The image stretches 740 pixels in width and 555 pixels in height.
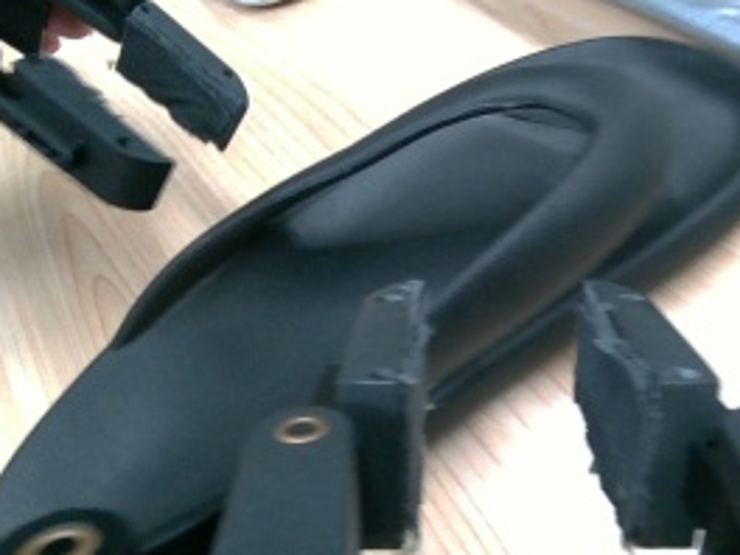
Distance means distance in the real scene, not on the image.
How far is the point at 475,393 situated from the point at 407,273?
41 mm

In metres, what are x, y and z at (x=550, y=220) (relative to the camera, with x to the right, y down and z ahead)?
(0.043, -0.014, 0.141)

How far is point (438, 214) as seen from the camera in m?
0.19

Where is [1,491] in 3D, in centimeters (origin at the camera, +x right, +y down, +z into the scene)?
(-10.7, 6.3, 19.1)

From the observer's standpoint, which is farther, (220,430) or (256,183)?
(256,183)

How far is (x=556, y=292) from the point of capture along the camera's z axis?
0.501ft

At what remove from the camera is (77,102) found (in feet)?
0.53

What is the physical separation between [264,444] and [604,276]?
5.07 inches

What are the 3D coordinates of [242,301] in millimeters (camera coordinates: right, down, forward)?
(-39, 8, 200)

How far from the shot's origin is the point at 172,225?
0.896 ft

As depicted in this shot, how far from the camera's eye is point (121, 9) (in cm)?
19.6

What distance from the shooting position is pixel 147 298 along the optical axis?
20.4cm

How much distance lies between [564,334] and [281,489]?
0.418 ft

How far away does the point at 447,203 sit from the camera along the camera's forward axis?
186 millimetres

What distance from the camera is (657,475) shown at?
7.2cm

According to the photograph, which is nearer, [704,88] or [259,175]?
[704,88]

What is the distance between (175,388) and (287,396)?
0.04m

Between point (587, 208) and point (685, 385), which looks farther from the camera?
point (587, 208)

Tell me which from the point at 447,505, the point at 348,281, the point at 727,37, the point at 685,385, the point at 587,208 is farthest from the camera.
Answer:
the point at 727,37

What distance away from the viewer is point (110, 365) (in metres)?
0.20

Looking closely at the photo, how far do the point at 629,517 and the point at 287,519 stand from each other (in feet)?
0.16

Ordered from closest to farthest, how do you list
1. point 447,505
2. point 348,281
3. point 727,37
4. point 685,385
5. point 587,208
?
1. point 685,385
2. point 587,208
3. point 447,505
4. point 348,281
5. point 727,37

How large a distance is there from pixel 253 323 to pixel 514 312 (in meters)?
0.09
